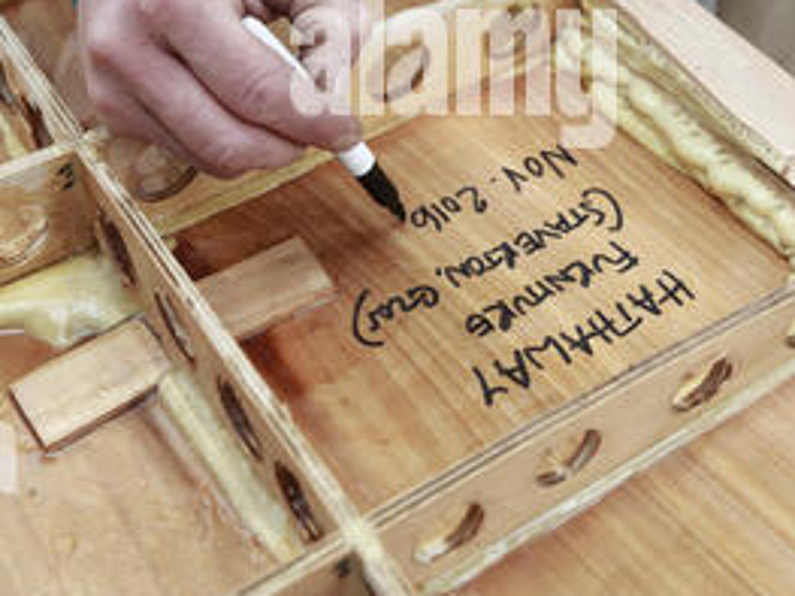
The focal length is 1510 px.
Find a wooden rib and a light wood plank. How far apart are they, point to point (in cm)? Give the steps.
Wooden rib: pixel (618, 434), depth ≈ 72.2 cm
Light wood plank: pixel (92, 382), depth ≈ 75.9 cm
Gap across the image ≈ 26.1 cm
Depth gap = 75.9 - 72.2 = 3.7 cm
Straight-line distance = √(gap across the image² + depth gap²) = √(26.1² + 3.7²) = 26.4 cm
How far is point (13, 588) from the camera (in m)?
0.69
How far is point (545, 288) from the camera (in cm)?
81.5
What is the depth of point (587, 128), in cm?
91.2
